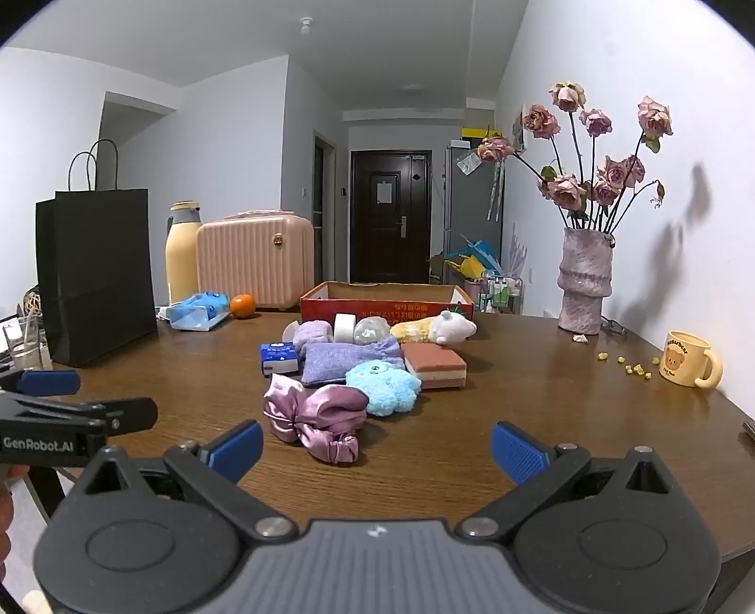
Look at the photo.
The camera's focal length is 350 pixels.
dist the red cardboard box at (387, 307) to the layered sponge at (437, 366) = 23 cm
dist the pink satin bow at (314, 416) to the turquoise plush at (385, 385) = 11 cm
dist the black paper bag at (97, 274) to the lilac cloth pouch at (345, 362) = 52 cm
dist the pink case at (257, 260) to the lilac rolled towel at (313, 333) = 39 cm
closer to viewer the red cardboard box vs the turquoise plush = The turquoise plush
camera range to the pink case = 82 cm
